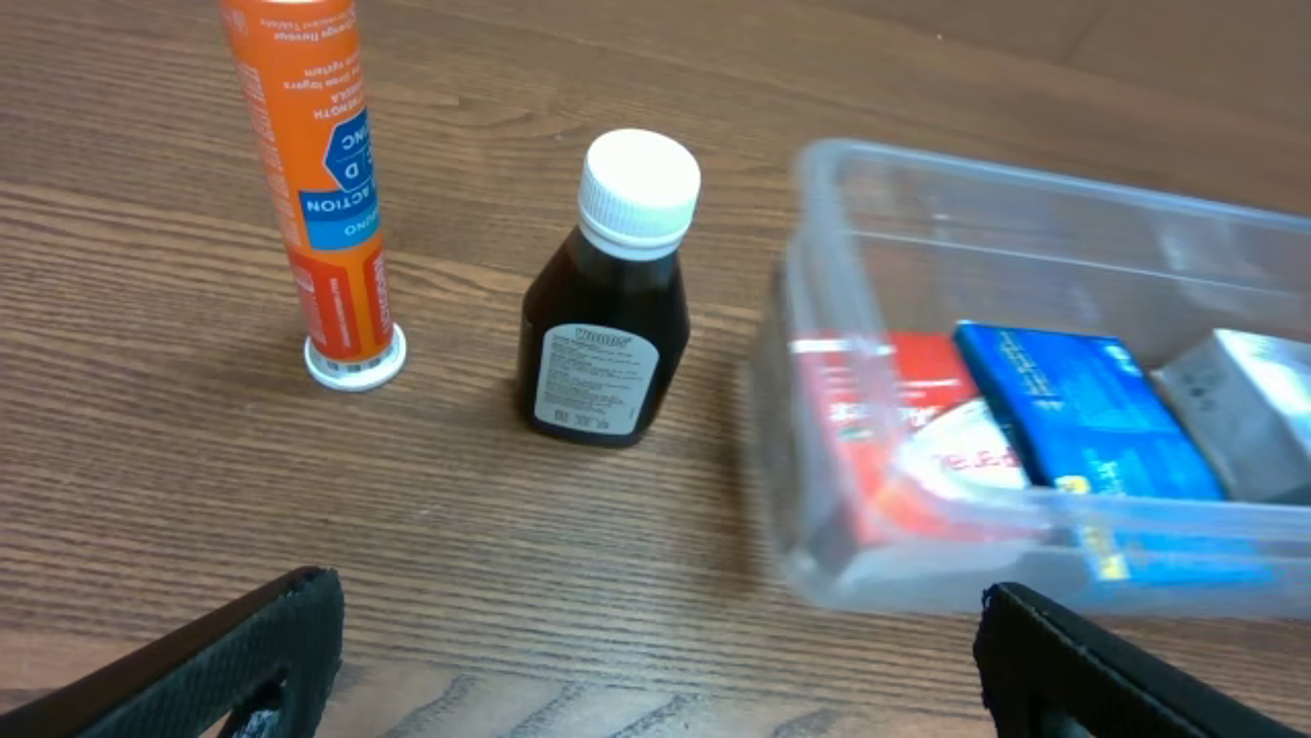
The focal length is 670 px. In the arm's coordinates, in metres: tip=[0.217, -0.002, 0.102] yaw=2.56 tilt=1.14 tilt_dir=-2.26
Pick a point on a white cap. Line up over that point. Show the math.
White cap: pixel (640, 187)
Where the gripper would land: below the picture
Offset right in the picture ~ -0.003 m
Offset up in the picture ~ 0.100 m
Picture right, in the arm's axes = (cos(yaw), sin(yaw)) = (cos(2.56), sin(2.56)) = (-0.836, 0.549)
Picture up, in the arm's axes = (-sin(yaw), cos(yaw)) = (-0.549, -0.836)
Move = offset right * picture right + offset up * picture up = -0.003 * (-0.836, 0.549) + 0.100 * (-0.549, -0.836) = (-0.052, -0.085) m
Goal = tip + move = (0.217, -0.002) + (-0.052, -0.085) = (0.165, -0.087) m
Distance to move = sqrt((-0.052)**2 + (-0.085)**2) = 0.100 m
Lined up already (within 0.02 m)? 0.100 >= 0.02, so no
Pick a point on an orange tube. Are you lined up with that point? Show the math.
Orange tube: pixel (293, 37)
Where the gripper would land: below the picture
Offset right in the picture ~ -0.081 m
Offset up in the picture ~ 0.108 m
Picture right, in the arm's axes = (cos(yaw), sin(yaw)) = (cos(2.56), sin(2.56)) = (-0.836, 0.549)
Picture up, in the arm's axes = (-sin(yaw), cos(yaw)) = (-0.549, -0.836)
Move = offset right * picture right + offset up * picture up = -0.081 * (-0.836, 0.549) + 0.108 * (-0.549, -0.836) = (0.008, -0.135) m
Goal = tip + move = (0.217, -0.002) + (0.008, -0.135) = (0.225, -0.137) m
Distance to move = sqrt(0.008**2 + (-0.135)**2) = 0.135 m
Lined up (within 0.02 m)? 0.135 >= 0.02, so no
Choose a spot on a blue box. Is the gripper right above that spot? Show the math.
Blue box: pixel (1098, 439)
Where the gripper would land: below the picture
Offset right in the picture ~ 0.175 m
Offset up in the picture ~ 0.094 m
Picture right, in the arm's axes = (cos(yaw), sin(yaw)) = (cos(2.56), sin(2.56)) = (-0.836, 0.549)
Picture up, in the arm's axes = (-sin(yaw), cos(yaw)) = (-0.549, -0.836)
Move = offset right * picture right + offset up * picture up = 0.175 * (-0.836, 0.549) + 0.094 * (-0.549, -0.836) = (-0.198, 0.017) m
Goal = tip + move = (0.217, -0.002) + (-0.198, 0.017) = (0.019, 0.015) m
Distance to move = sqrt((-0.198)**2 + 0.017**2) = 0.199 m
Lined up (within 0.02 m)? 0.199 >= 0.02, so no
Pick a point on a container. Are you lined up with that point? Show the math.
Container: pixel (939, 238)
Where the gripper would land: below the picture
Offset right in the picture ~ 0.119 m
Offset up in the picture ~ 0.162 m
Picture right, in the arm's axes = (cos(yaw), sin(yaw)) = (cos(2.56), sin(2.56)) = (-0.836, 0.549)
Picture up, in the arm's axes = (-sin(yaw), cos(yaw)) = (-0.549, -0.836)
Move = offset right * picture right + offset up * picture up = 0.119 * (-0.836, 0.549) + 0.162 * (-0.549, -0.836) = (-0.188, -0.070) m
Goal = tip + move = (0.217, -0.002) + (-0.188, -0.070) = (0.029, -0.072) m
Distance to move = sqrt((-0.188)**2 + (-0.070)**2) = 0.201 m
Lined up (within 0.02 m)? 0.201 >= 0.02, so no
